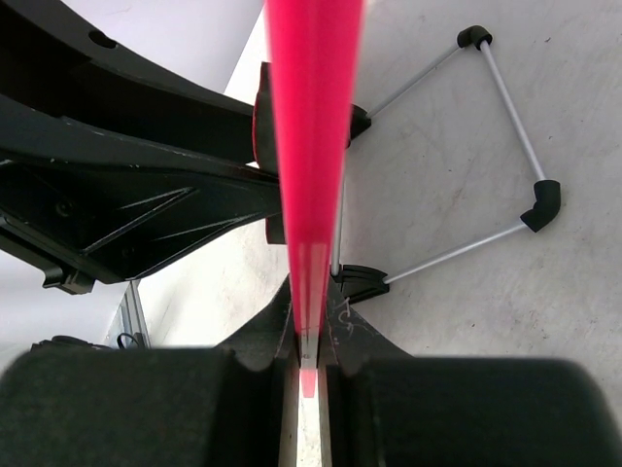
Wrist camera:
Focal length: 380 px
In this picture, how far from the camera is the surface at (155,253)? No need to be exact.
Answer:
Approx. 15 cm.
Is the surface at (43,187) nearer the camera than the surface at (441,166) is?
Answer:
Yep.
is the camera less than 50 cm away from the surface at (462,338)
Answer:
Yep.
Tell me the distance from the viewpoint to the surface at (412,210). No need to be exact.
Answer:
Approx. 25 cm.
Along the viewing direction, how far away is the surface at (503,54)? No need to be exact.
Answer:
Approx. 23 cm.
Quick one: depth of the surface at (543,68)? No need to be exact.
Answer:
Approx. 21 cm.
